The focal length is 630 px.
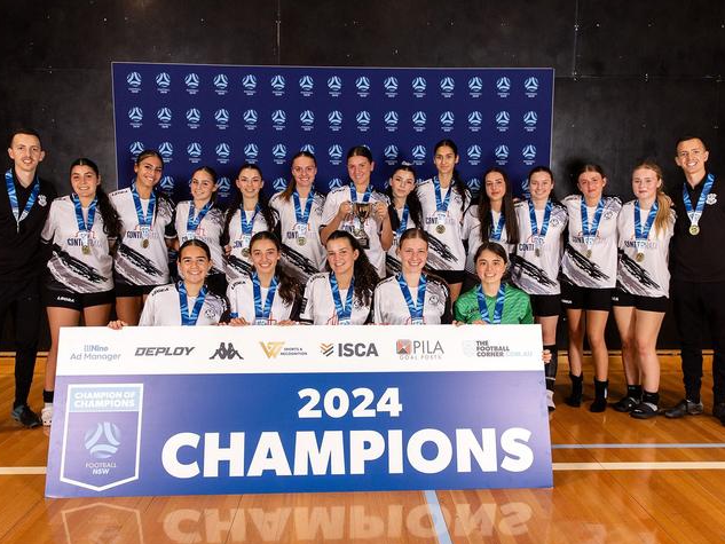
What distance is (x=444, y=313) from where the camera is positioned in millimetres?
3911

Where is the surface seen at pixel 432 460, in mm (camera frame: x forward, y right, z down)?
(3211, 356, 963)

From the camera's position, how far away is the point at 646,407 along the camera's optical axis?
15.4ft

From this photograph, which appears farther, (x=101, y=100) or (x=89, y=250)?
(x=101, y=100)

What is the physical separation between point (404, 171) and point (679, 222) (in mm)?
2053

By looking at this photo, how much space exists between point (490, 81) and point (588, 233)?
2060 mm

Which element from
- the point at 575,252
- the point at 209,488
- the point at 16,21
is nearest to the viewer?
the point at 209,488

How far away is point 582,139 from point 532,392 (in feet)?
12.4

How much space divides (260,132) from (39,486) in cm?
367

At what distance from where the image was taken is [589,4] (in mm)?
6105

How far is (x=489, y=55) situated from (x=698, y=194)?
8.13ft

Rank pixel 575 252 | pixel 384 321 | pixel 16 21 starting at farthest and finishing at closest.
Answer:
pixel 16 21 > pixel 575 252 > pixel 384 321

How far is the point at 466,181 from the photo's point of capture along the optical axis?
6198 mm

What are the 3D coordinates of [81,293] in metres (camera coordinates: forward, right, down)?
(4.53, -2.03, 0.16)

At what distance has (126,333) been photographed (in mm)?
3265

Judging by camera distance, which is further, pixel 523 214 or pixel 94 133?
pixel 94 133

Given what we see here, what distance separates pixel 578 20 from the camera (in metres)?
6.12

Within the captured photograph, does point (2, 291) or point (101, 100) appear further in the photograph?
point (101, 100)

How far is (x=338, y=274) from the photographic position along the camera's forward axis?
3.95m

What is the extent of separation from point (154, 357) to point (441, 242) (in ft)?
8.51

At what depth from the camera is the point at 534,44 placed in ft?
20.0

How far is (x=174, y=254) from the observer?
5122 millimetres

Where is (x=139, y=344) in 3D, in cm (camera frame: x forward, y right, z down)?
(326, -116, 37)
